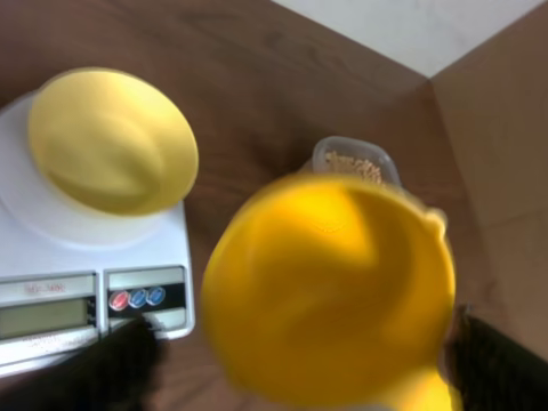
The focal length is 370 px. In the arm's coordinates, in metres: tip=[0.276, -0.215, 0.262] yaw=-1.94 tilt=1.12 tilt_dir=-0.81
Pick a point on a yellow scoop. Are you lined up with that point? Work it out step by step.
Yellow scoop: pixel (330, 287)
Spot straight below the gripper: (256, 345)
Error right in the picture: about 0.021 m
Error up in the picture: about 0.019 m
Picture right, in the arm's axes = (cos(yaw), sin(yaw)) = (cos(-1.94), sin(-1.94)) = (-0.361, -0.933)
Picture up, in the arm's axes = (-sin(yaw), cos(yaw)) = (0.933, -0.361)
Move = error right * picture right + error up * picture up = 0.021 * (-0.361, -0.933) + 0.019 * (0.933, -0.361) = (0.010, -0.026) m
Goal = tip + move = (0.276, -0.215) + (0.010, -0.026) = (0.286, -0.241) m
Length of the move = sqrt(0.010^2 + (-0.026)^2) = 0.028 m
Lined up (within 0.02 m)? 0.028 >= 0.02, so no
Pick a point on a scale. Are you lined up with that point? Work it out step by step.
Scale: pixel (79, 268)
Spot straight below the gripper: (256, 345)
Error right in the picture: about -0.015 m
Error up in the picture: about 0.075 m
Picture right, in the arm's axes = (cos(yaw), sin(yaw)) = (cos(-1.94), sin(-1.94)) = (-0.361, -0.933)
Picture up, in the arm's axes = (-sin(yaw), cos(yaw)) = (0.933, -0.361)
Move = error right * picture right + error up * picture up = -0.015 * (-0.361, -0.933) + 0.075 * (0.933, -0.361) = (0.075, -0.013) m
Goal = tip + move = (0.276, -0.215) + (0.075, -0.013) = (0.351, -0.228) m
Length of the move = sqrt(0.075^2 + (-0.013)^2) = 0.076 m
Lined up (within 0.02 m)? 0.076 >= 0.02, so no
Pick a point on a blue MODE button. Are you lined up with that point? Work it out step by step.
Blue MODE button: pixel (158, 292)
Spot straight below the gripper: (256, 345)
Error right in the picture: about 0.049 m, ignoring height (the point only appears left of the landing spot because of the viewpoint)
Error up in the picture: about 0.069 m
Picture right, in the arm's axes = (cos(yaw), sin(yaw)) = (cos(-1.94), sin(-1.94)) = (-0.361, -0.933)
Picture up, in the arm's axes = (-sin(yaw), cos(yaw)) = (0.933, -0.361)
Move = error right * picture right + error up * picture up = 0.049 * (-0.361, -0.933) + 0.069 * (0.933, -0.361) = (0.047, -0.071) m
Goal = tip + move = (0.276, -0.215) + (0.047, -0.071) = (0.323, -0.286) m
Length of the move = sqrt(0.047^2 + (-0.071)^2) = 0.085 m
Lined up (within 0.02 m)? 0.085 >= 0.02, so no
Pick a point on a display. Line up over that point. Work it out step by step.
Display: pixel (23, 320)
Spot straight below the gripper: (256, 345)
Error right in the picture: about -0.038 m
Error up in the picture: about 0.034 m
Picture right, in the arm's axes = (cos(yaw), sin(yaw)) = (cos(-1.94), sin(-1.94)) = (-0.361, -0.933)
Picture up, in the arm's axes = (-sin(yaw), cos(yaw)) = (0.933, -0.361)
Move = error right * picture right + error up * picture up = -0.038 * (-0.361, -0.933) + 0.034 * (0.933, -0.361) = (0.045, 0.023) m
Goal = tip + move = (0.276, -0.215) + (0.045, 0.023) = (0.321, -0.192) m
Length of the move = sqrt(0.045^2 + 0.023^2) = 0.051 m
Lined up already (within 0.02 m)? 0.051 >= 0.02, so no
